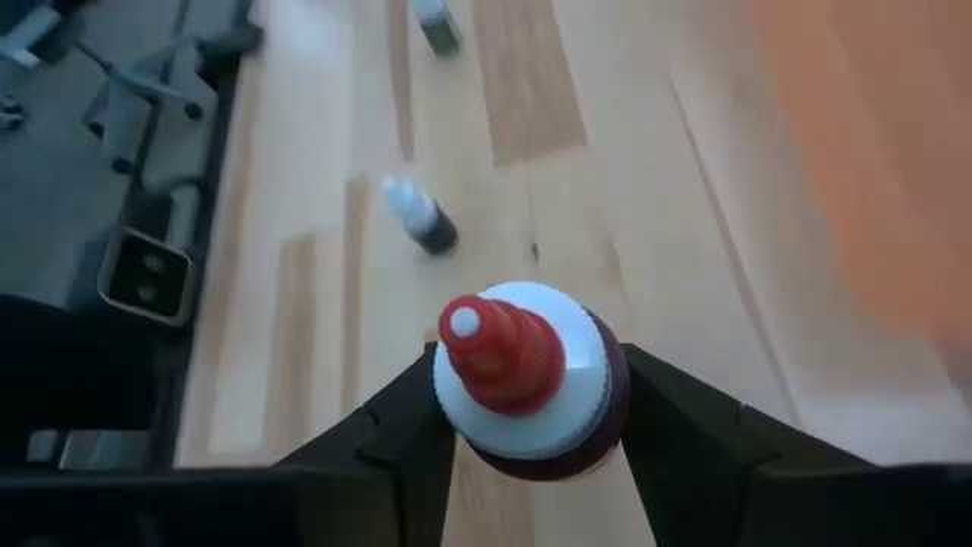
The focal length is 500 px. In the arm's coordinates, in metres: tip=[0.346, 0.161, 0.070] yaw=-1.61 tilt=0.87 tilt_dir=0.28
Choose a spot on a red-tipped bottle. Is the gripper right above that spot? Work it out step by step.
Red-tipped bottle: pixel (524, 363)
Spot straight below the gripper: (535, 360)
Offset right in the picture ≈ 0.007 m (as if seen from straight overhead; perspective puts the point's pixel left of the landing spot)
Offset up in the picture ≈ -0.011 m
Picture right, in the arm's axes = (cos(yaw), sin(yaw)) = (cos(-1.61), sin(-1.61)) = (-0.039, -0.999)
Picture up, in the arm's axes = (-sin(yaw), cos(yaw)) = (0.999, -0.039)
Move = offset right × picture right + offset up × picture up = 0.007 × (-0.039, -0.999) + (-0.011) × (0.999, -0.039) = (-0.011, -0.007) m
New position = tip + move = (0.346, 0.161) + (-0.011, -0.007) = (0.335, 0.154) m
Length of the move = √((-0.011)² + (-0.007)²) = 0.013 m
Lined up (within 0.02 m)? 0.013 < 0.02, so yes
